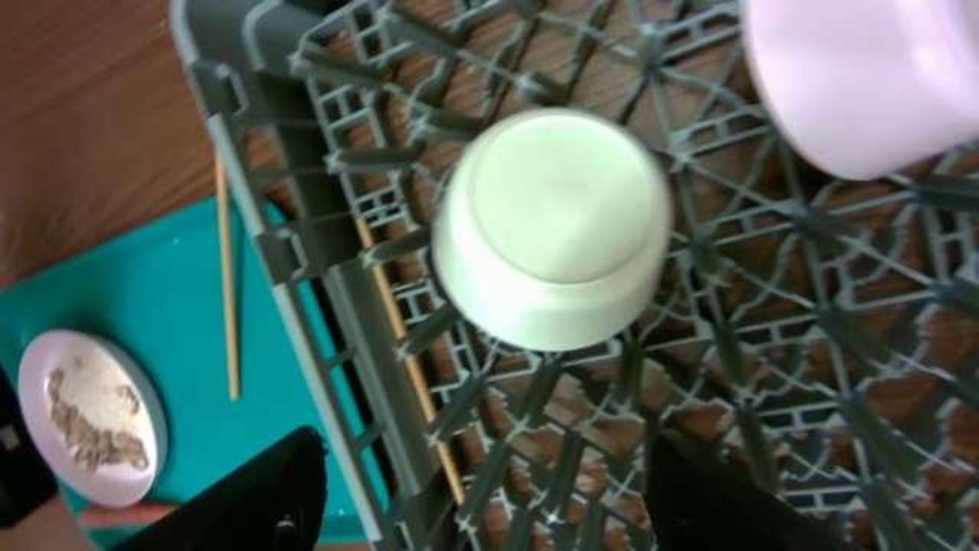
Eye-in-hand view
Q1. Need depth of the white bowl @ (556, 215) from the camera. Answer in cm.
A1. 21.1 centimetres, roughly.

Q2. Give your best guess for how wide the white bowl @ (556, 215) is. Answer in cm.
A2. My estimate is 9.7 centimetres.

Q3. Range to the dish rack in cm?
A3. It's about 26.9 centimetres away.

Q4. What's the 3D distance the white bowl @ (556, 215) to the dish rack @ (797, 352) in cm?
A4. 16.7 centimetres

